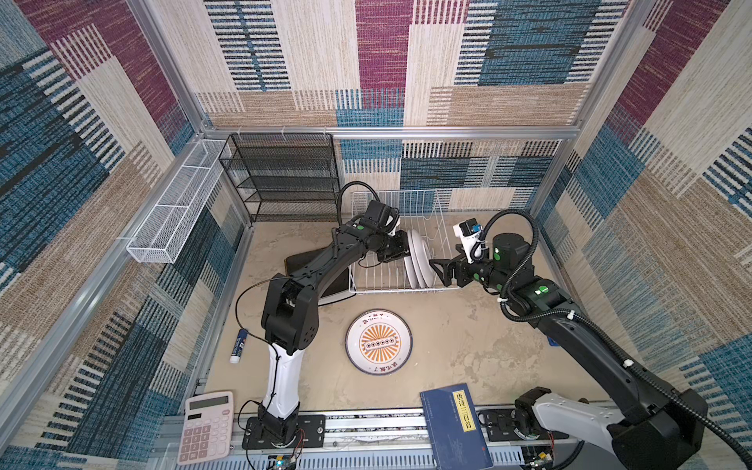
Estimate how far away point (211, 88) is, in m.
0.857
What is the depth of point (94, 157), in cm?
59.6
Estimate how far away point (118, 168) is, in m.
0.652
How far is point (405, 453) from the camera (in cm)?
72.3
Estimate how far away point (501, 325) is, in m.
0.926
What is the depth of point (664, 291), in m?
0.692
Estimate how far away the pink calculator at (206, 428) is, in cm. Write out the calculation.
Edge pixels: (180, 427), (232, 430)
Real size: about 13.2 cm
Size in pixels = sqrt((232 - 180)^2 + (430 - 427)^2) = 52 px
Focal length: about 300 px
Distance from the camera = focal length * real size / size in pixels = 300 * 13.2 / 52 = 76.2 cm
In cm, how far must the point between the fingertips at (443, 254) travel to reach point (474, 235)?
13.5
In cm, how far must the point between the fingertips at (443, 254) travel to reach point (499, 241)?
19.7
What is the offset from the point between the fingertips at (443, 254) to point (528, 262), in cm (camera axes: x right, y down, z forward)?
11.7, 0.8, -20.0
